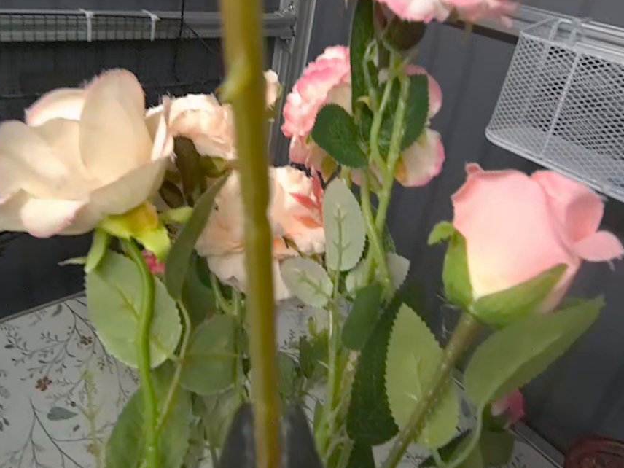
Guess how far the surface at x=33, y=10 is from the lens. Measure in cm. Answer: Looking through the camera, the surface at x=33, y=10 is about 53.5 centimetres away.
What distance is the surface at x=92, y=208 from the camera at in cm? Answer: The surface at x=92, y=208 is at a depth of 18.5 centimetres.
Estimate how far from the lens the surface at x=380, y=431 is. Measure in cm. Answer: Measured from the camera, the surface at x=380, y=431 is 21.4 centimetres away.
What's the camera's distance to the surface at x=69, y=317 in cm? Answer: The estimated depth of the surface at x=69, y=317 from the camera is 69.2 centimetres.
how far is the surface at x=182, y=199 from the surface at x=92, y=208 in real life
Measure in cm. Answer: A straight line from the surface at x=92, y=208 to the surface at x=182, y=199 would be 6.0 centimetres long.
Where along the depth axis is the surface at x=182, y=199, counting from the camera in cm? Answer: Looking through the camera, the surface at x=182, y=199 is about 24.1 centimetres away.
